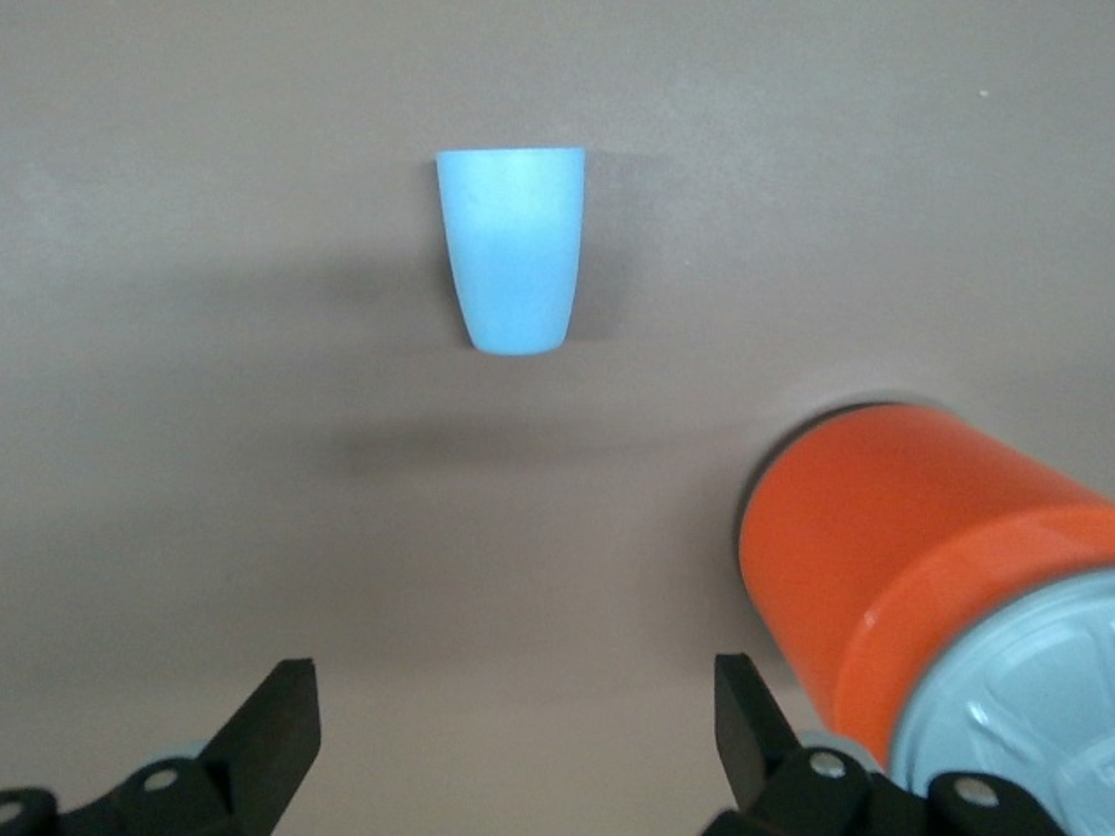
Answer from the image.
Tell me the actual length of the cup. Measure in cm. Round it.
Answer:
I'd say 11 cm.
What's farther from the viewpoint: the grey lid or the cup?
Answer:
The cup, it's more distant.
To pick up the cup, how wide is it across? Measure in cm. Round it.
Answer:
Close to 7 cm.
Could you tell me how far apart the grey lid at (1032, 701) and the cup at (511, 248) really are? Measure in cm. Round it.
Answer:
29 cm or so.
